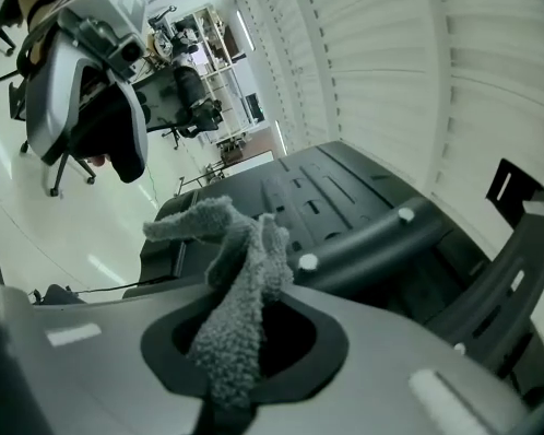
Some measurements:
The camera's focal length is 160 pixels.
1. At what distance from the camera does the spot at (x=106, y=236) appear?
39 in
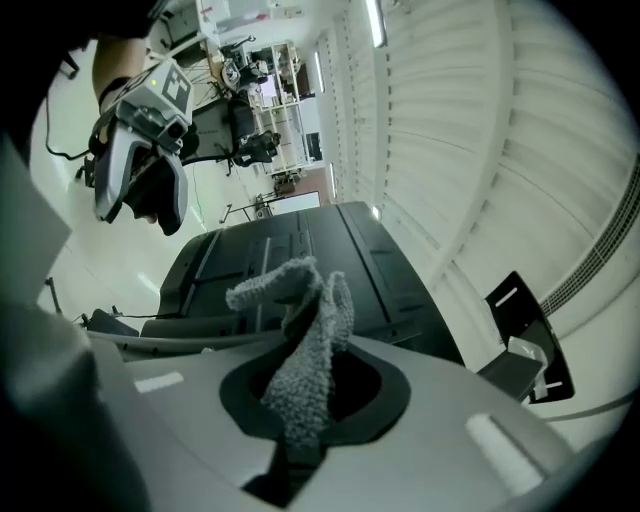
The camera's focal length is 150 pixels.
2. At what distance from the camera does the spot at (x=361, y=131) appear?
105 in
